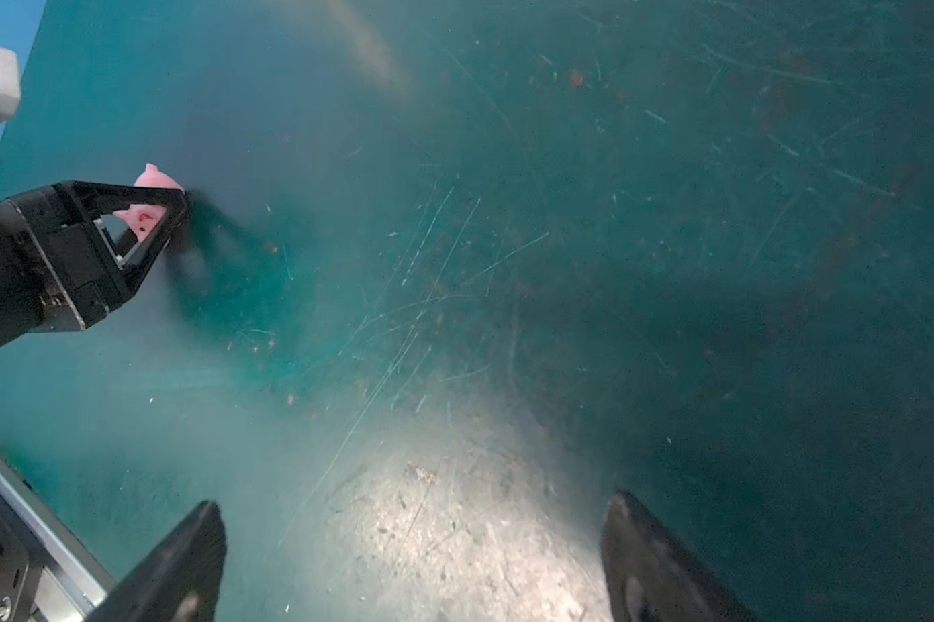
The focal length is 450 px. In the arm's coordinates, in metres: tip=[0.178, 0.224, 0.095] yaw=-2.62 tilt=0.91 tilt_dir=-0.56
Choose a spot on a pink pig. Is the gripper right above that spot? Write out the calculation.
Pink pig: at (139, 217)
Going straight down, the gripper lands at: (517, 476)
Gap right in the image ≈ -0.222 m
Gap up in the image ≈ 0.135 m
Image right, in the arm's axes = (cos(yaw), sin(yaw)) = (cos(-2.62), sin(-2.62)) = (-0.867, -0.498)
Image up, in the arm's axes = (-sin(yaw), cos(yaw)) = (0.498, -0.867)
Move = gap right × image right + gap up × image up = -0.222 × (-0.867, -0.498) + 0.135 × (0.498, -0.867) = (0.260, -0.006) m
New position = tip + move = (0.178, 0.224) + (0.260, -0.006) = (0.438, 0.218) m
Distance to move = √(0.260² + (-0.006)²) = 0.260 m
Lined up (within 0.02 m)? 0.260 ≥ 0.02, so no
